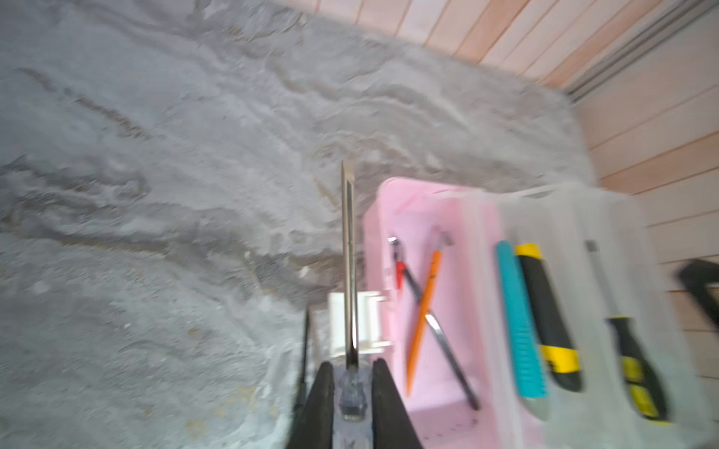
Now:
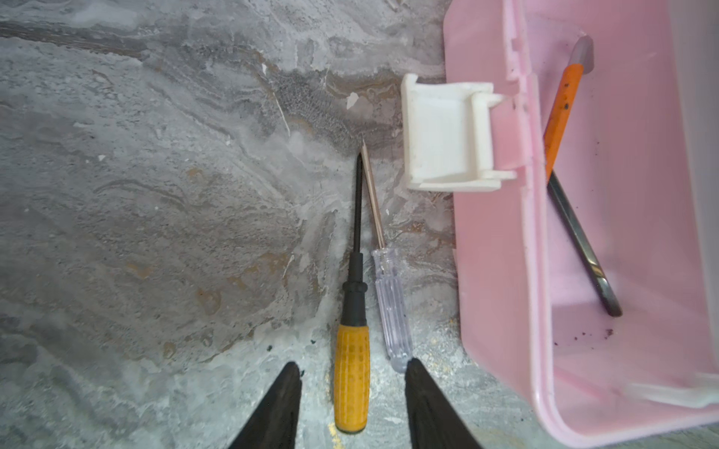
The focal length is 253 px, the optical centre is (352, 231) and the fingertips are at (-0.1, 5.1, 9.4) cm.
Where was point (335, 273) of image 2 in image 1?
[288, 396]
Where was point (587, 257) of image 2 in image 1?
[458, 368]
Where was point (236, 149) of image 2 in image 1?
[224, 312]
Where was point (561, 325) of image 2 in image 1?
[441, 421]
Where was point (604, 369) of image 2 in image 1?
out of view
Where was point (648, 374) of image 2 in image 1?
out of view
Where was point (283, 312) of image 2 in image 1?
[249, 432]
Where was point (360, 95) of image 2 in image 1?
[310, 267]
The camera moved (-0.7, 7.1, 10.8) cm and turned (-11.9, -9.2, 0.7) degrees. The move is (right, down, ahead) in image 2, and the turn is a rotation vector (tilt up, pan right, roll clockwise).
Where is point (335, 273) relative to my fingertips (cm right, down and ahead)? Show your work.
Match in image 1: (288, 396)
Lens distortion: small, but non-square pixels can throw off triangulation
Depth by eye ≈ 16.8 cm
Right of the camera ≈ -1.1 cm
Down from the camera ≈ 2.6 cm
Offset = (right, down, depth) - fingertips = (-1.1, 2.6, 16.8) - (-0.1, 5.1, 9.4) = (-1.0, -2.5, 7.4) cm
Is that point where the fingertips would close? no
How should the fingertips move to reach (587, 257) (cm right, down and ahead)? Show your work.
Match in image 1: (458, 368)
Lens distortion: small
Corrected for the turn = (458, 368) rotated by (11.9, 9.2, -0.7) degrees = (499, 313)
Parallax in x = 499 - 587 = -88 px
Pixels from centre = 499 - 352 = 147 px
Depth = (focal length * move right - pixels from centre * move ahead) / parallax = (253 * (-0.7) - 147 * 10.8) / (-88) = (-177.1 - 1587.6) / (-88) = -1764.7 / (-88) = 20.1 cm
Right of the camera ≈ 18.8 cm
Down from the camera ≈ 1.9 cm
Offset = (right, down, depth) - fingertips = (18.8, 1.9, 20.1) - (-0.1, 5.1, 9.4) = (18.9, -3.2, 10.7) cm
Is that point where the fingertips would close? no
